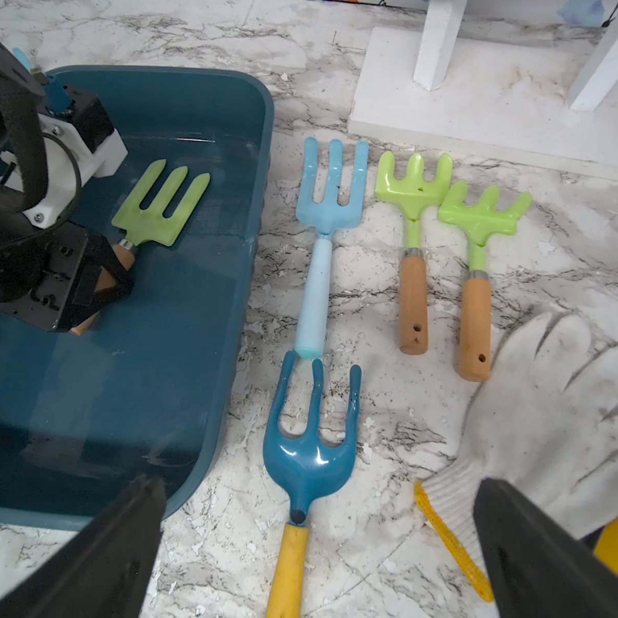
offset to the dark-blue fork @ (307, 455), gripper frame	0.003 m to the left / 0.121 m down / 0.123 m forward.
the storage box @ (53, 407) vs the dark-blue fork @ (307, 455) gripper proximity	The dark-blue fork.
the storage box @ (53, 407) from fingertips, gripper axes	0.210 m to the left / 0.107 m down / 0.153 m forward.
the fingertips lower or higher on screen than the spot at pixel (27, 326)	Lower.
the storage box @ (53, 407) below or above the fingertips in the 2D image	Above.
